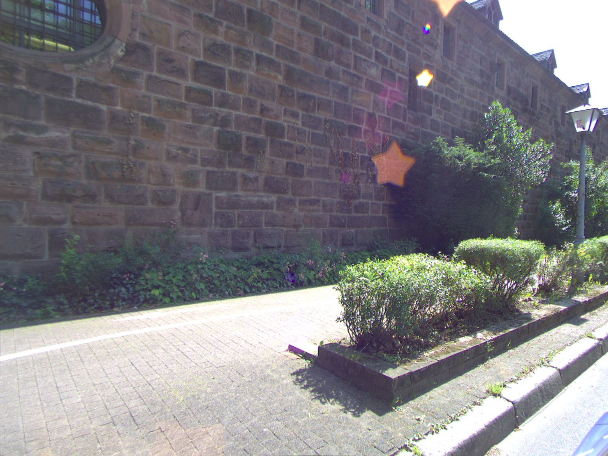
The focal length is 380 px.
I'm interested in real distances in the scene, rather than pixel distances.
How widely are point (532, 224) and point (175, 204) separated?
1763 centimetres

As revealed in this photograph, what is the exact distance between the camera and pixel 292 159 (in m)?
8.86

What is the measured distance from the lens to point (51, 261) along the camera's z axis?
19.6ft

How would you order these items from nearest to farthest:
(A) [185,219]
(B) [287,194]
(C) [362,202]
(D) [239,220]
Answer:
(A) [185,219]
(D) [239,220]
(B) [287,194]
(C) [362,202]

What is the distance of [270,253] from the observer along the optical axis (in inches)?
332

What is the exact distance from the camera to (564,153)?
830 inches

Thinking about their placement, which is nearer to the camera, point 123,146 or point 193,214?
point 123,146

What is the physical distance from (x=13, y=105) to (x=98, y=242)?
2.24 m

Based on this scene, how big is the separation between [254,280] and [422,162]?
21.7ft

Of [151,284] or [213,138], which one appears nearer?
[151,284]

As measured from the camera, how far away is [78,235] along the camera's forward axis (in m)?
5.36

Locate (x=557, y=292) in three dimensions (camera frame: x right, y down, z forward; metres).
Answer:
(4.09, 0.99, 5.95)

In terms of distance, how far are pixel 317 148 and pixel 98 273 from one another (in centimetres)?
557

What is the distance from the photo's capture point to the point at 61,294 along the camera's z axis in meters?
5.50

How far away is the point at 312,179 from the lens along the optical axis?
926cm

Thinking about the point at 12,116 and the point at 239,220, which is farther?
the point at 239,220

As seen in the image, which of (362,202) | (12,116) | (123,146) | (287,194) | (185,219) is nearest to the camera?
(12,116)

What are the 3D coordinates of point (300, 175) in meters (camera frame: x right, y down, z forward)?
(-0.08, -1.20, 9.03)

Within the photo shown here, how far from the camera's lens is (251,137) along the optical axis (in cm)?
811

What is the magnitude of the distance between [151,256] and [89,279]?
964mm

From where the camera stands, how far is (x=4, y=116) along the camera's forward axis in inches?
219

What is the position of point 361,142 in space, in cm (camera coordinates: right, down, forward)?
(157, -225, 1029)

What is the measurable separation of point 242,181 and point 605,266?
762 centimetres
